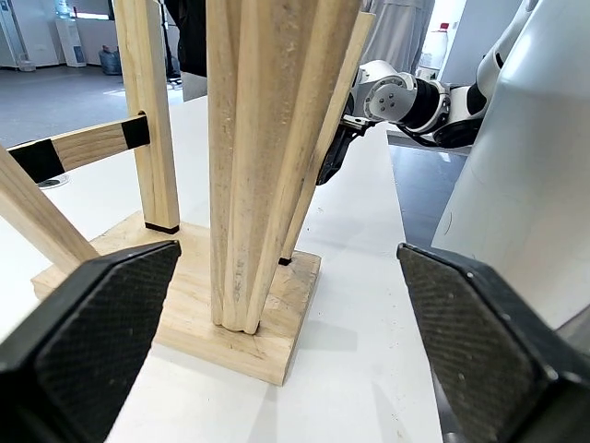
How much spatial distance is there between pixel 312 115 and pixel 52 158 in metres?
0.16

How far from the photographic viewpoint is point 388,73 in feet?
1.13

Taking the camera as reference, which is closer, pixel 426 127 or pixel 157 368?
pixel 157 368

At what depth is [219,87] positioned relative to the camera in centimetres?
10.4

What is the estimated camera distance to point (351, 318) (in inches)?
10.86

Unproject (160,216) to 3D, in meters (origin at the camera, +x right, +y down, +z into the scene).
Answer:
(-0.144, -0.021, 0.300)

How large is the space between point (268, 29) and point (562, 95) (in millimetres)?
161

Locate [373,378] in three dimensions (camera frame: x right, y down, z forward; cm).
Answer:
(6.4, 11.6, 22.7)

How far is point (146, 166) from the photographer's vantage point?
27.1cm

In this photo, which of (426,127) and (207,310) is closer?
(207,310)

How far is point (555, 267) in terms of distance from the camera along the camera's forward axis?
149 mm

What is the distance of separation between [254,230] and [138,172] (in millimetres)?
197

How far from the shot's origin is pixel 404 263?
9.5 cm

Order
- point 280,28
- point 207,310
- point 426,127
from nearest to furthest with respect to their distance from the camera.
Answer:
1. point 280,28
2. point 207,310
3. point 426,127

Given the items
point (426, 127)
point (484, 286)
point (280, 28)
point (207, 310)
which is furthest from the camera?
point (426, 127)

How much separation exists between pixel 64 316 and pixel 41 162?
0.16m

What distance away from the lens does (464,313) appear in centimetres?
6.3

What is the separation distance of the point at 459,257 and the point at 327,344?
0.20m

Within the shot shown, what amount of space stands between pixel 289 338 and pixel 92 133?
8.13 inches

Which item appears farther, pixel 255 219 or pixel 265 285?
pixel 265 285

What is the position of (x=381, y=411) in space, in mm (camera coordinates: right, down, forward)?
(64, 130, 208)

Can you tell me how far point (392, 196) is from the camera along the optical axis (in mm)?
533

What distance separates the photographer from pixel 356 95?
13.74 inches
